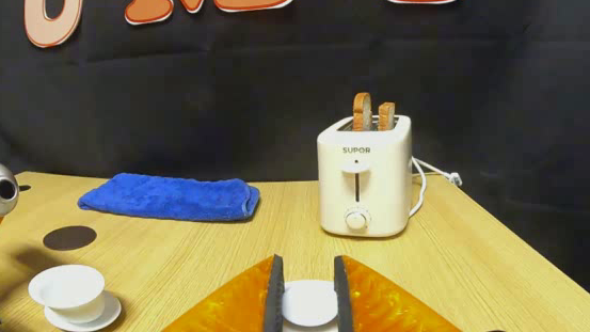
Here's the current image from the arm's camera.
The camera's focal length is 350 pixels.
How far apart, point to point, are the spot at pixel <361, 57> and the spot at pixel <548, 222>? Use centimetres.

The spot at pixel <361, 57> and the spot at pixel <548, 222> are 66.4 centimetres apart.

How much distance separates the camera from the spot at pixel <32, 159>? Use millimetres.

From where the picture was taken, the spot at pixel <32, 159> is about 908 millimetres away.

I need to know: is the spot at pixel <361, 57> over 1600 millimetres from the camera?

nope

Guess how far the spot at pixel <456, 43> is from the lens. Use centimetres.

Looking through the camera, the spot at pixel <456, 43> is about 59.6 centimetres away.

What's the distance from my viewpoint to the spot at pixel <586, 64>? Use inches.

The spot at pixel <586, 64> sits 20.4 inches from the camera.

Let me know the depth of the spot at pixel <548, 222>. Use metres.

The distance between the lens and the spot at pixel <548, 222> is 0.682 metres.

